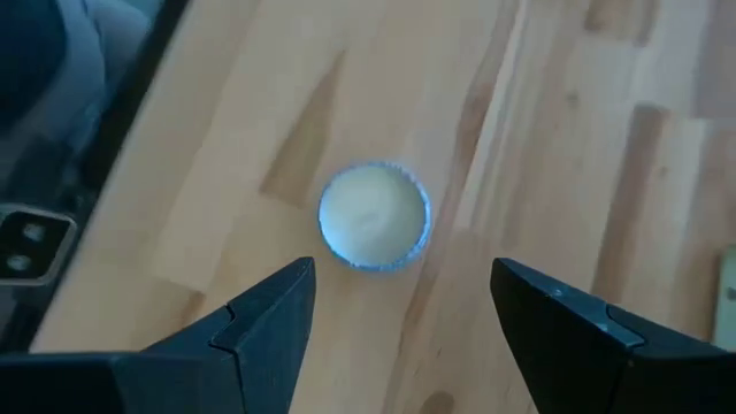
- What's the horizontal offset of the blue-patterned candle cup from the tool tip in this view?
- 12mm to the left.
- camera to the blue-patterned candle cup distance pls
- Approximately 205mm.
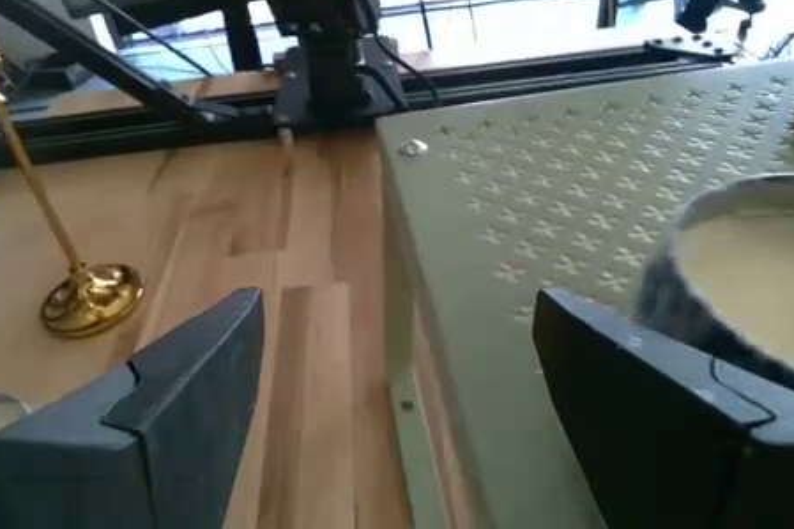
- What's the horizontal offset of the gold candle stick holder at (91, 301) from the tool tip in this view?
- 183mm to the left.
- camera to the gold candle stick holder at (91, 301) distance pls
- Approximately 369mm.
